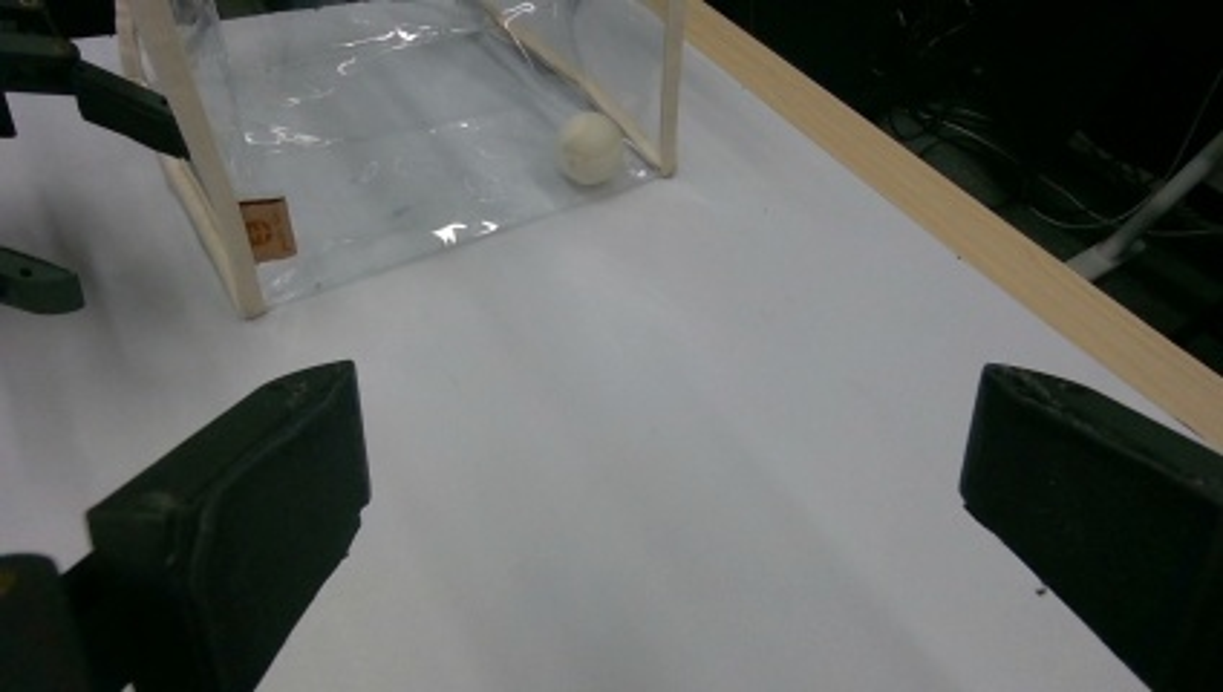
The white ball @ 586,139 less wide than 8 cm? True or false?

True

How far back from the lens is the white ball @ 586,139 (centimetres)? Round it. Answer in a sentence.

Judging by eye, the white ball @ 586,139 is 34 cm from the camera.

